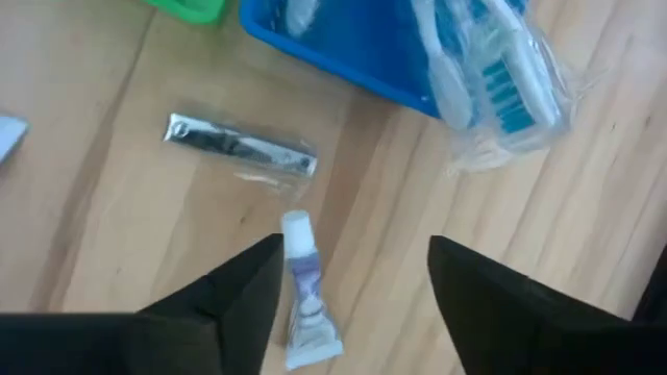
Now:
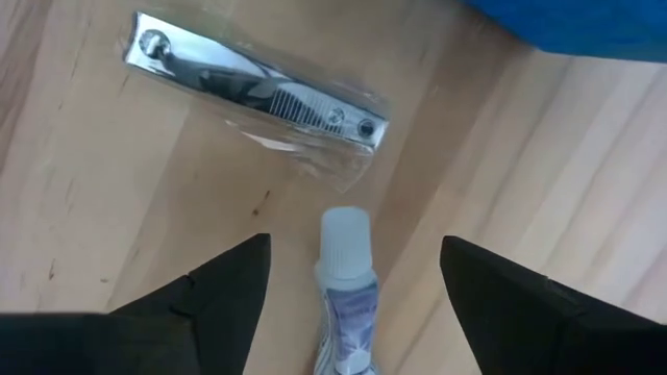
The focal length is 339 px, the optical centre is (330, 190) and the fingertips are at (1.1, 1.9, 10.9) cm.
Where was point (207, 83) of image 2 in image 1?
[210, 146]
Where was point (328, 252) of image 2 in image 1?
[286, 236]
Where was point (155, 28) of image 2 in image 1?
[180, 120]
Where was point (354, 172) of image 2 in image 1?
[301, 189]
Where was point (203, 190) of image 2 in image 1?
[209, 208]
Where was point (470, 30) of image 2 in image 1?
[363, 100]
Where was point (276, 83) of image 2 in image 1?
[250, 142]
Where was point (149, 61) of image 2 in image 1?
[176, 138]
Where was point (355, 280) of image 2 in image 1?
[304, 251]
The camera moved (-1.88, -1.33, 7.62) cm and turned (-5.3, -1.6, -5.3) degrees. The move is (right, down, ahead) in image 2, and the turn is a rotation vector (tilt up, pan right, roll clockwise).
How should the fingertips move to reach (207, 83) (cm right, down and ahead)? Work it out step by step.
Match in image 1: (210, 146)
Lens distortion: small
Without the rotation = (210, 146) rotated by (5.3, 1.6, 5.3) degrees = (225, 104)
Disparity in y = 104 - 83 = 21 px
Pixels from centre = 104 - 190 = -86 px
Depth = (focal length * move down - pixels from centre * move ahead) / disparity = (339 * (-1.33) - (-86) * 7.62) / 21 = (-450.87 - (-655.32)) / 21 = 204.45 / 21 = 9.7 cm
Right of the camera = (x - centre x) * depth / focal length = (207 - 330) * 9.7 / 339 = -3.5 cm
Down from the camera = (y - centre y) * depth / focal length = (83 - 190) * 9.7 / 339 = -3.1 cm
Offset = (right, down, depth) - fingertips = (-3.5, -3.1, 9.7) - (1.1, 1.9, 10.9) = (-4.6, -5.0, -1.2) cm
If I closed now, would that point be between the fingertips? no
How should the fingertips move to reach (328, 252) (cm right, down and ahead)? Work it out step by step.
Match in image 1: (286, 236)
Lens distortion: small
Without the rotation = (286, 236) rotated by (5.3, 1.6, 5.3) degrees = (293, 201)
Disparity in y = 201 - 252 = -51 px
Pixels from centre = 201 - 190 = 11 px
Depth = (focal length * move down - pixels from centre * move ahead) / disparity = (339 * (-1.33) - 11 * 7.62) / (-51) = (-450.87 - 83.82) / (-51) = -534.69 / (-51) = 10.5 cm
Right of the camera = (x - centre x) * depth / focal length = (328 - 330) * 10.5 / 339 = -0.1 cm
Down from the camera = (y - centre y) * depth / focal length = (252 - 190) * 10.5 / 339 = 1.9 cm
Offset = (right, down, depth) - fingertips = (-0.1, 1.9, 10.5) - (1.1, 1.9, 10.9) = (-1.2, 0.0, -0.4) cm
If I closed now, would that point be between the fingertips? yes
